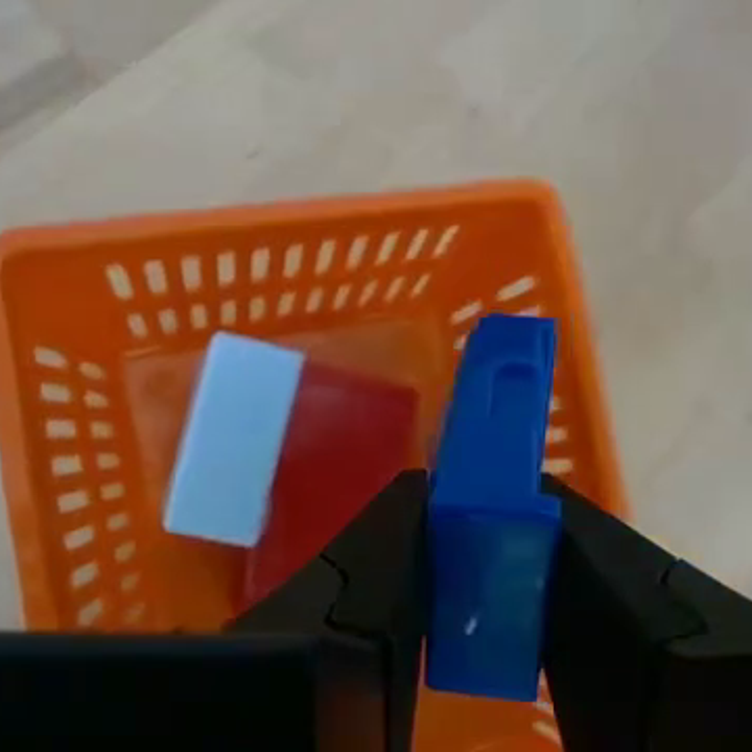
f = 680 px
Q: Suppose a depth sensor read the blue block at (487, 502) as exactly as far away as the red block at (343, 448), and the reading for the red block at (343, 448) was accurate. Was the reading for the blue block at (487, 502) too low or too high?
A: Too high
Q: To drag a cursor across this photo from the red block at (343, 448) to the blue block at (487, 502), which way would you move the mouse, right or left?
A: Right
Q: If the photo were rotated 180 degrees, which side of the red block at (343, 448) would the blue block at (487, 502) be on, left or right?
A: Left
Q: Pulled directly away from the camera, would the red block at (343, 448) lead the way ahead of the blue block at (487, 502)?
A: Yes
